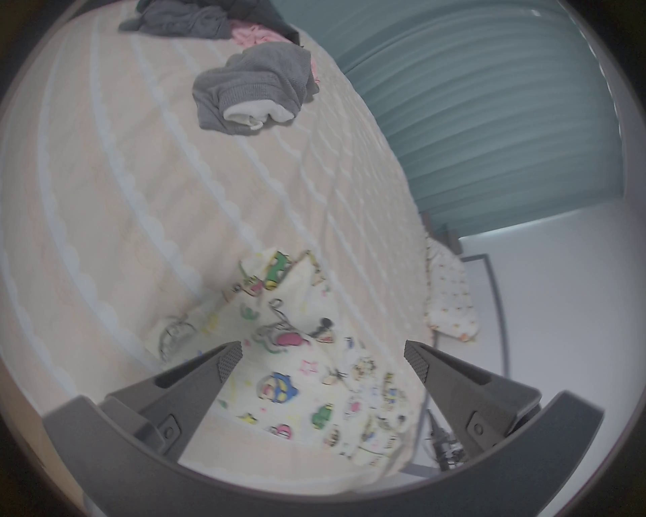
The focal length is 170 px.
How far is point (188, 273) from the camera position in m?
0.134

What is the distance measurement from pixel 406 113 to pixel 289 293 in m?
1.453

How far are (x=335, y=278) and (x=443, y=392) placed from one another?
0.754 ft

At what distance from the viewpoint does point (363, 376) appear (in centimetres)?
26.0

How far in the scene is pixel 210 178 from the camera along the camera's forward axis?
0.162 m

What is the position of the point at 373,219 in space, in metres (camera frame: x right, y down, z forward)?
(0.139, -0.104, 0.452)

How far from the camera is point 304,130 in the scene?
0.983 ft

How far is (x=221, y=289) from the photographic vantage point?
0.154 meters

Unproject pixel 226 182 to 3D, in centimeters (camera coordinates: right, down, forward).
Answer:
(-10.9, -8.7, 17.6)

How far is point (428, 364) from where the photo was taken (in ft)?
0.225

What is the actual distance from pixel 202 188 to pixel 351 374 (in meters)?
0.320

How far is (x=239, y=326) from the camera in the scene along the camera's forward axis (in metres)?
0.143

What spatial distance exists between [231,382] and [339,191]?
14.08 inches

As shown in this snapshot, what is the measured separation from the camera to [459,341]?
2.653 feet

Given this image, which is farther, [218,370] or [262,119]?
[262,119]

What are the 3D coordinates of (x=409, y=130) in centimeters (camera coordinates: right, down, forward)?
(64.5, -93.2, 100.9)

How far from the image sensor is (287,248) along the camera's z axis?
0.220 metres

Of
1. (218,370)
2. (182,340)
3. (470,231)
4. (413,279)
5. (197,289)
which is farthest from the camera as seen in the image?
(470,231)

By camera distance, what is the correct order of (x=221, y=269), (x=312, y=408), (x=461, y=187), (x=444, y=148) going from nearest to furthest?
1. (x=221, y=269)
2. (x=312, y=408)
3. (x=444, y=148)
4. (x=461, y=187)

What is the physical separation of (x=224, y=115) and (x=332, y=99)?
49.5 centimetres

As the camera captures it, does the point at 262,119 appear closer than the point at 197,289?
No

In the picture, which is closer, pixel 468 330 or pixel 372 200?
pixel 372 200

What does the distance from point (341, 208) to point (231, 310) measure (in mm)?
272
